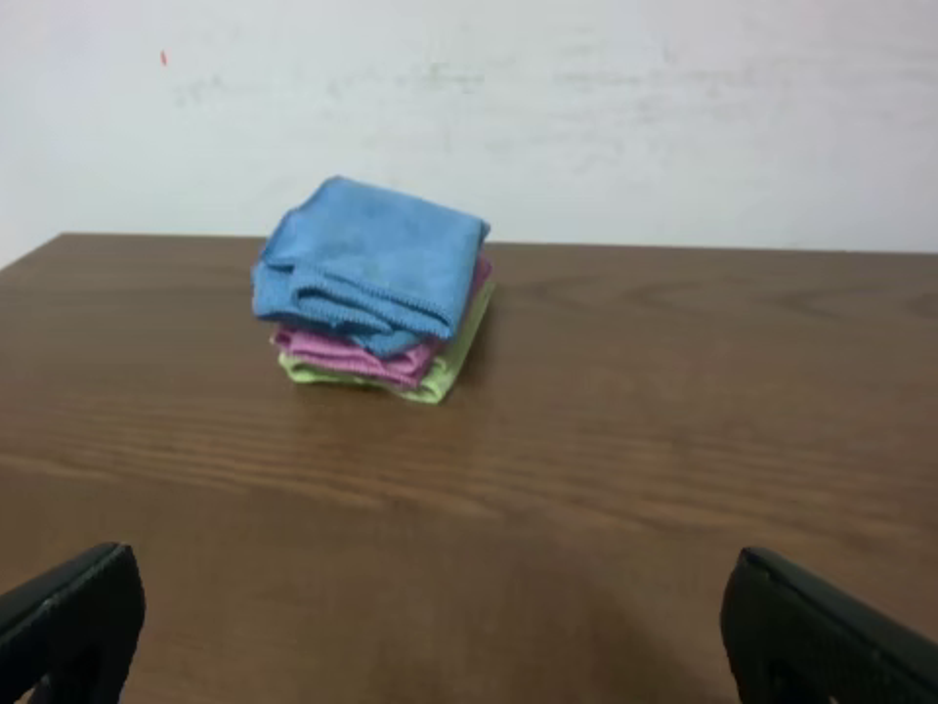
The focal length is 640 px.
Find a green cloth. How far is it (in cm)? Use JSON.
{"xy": [446, 364], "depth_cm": 40.6}
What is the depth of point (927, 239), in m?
0.57
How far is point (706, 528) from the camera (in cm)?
30.8
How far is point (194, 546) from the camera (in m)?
0.32
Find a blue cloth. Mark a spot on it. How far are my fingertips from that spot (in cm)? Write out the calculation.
Where the fingertips would meet: pixel (420, 577), depth ≈ 9.5 cm
Blue cloth: pixel (364, 272), depth ≈ 37.5 cm
Ahead = object depth - fingertip depth = 37.5 - 9.5 = 28.0 cm
Right of the fingertips ≈ -3.6 cm
Down from the fingertips ≈ -8.1 cm
Total distance = √(ahead² + right² + down²) = √(28.0² + (-3.6)² + (-8.1)²) = 29.4 cm
